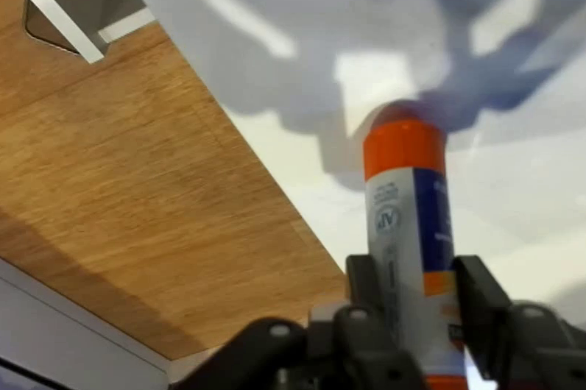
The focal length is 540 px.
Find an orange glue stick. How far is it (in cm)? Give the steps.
Position in the image: (405, 216)
Endpoints: (374, 263), (454, 255)
Apparent size = sqrt((454 - 374)^2 + (263 - 255)^2) = 80 px
Physical size ≈ 2.4 cm
Distance from the camera = focal length * physical size / apparent size = 540 * 2.4 / 80 = 16.2 cm
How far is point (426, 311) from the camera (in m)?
0.150
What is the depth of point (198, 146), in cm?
115.4
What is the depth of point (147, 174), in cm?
121.8
